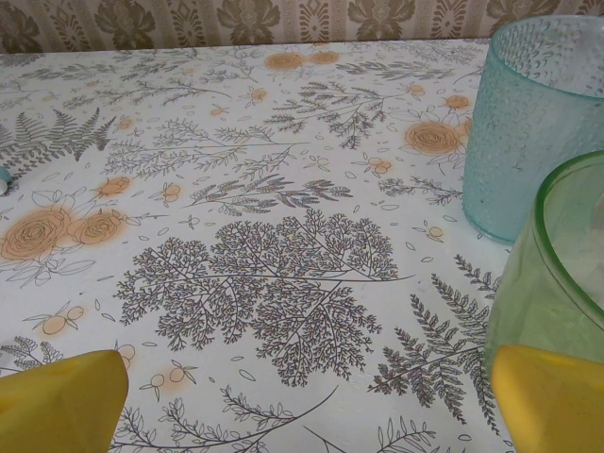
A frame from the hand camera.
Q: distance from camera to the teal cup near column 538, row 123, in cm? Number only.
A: 15.0
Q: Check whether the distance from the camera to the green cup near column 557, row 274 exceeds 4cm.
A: yes
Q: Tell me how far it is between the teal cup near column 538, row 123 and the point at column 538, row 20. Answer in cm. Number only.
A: 6.1
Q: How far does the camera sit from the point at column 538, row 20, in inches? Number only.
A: 6.8
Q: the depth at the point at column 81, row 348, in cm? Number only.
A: 18.3
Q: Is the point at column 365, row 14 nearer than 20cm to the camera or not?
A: no
